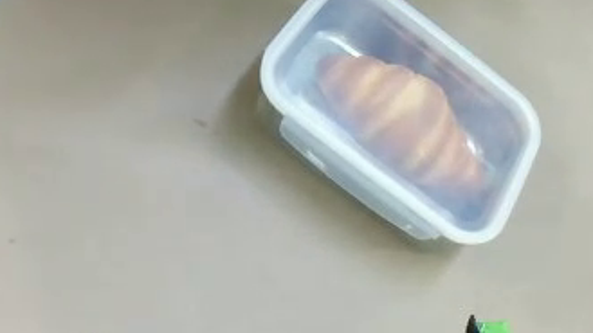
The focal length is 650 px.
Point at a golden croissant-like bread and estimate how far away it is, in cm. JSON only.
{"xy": [399, 114], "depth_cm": 43.8}
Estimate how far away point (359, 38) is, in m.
0.465
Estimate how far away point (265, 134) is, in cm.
44.9
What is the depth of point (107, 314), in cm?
37.5
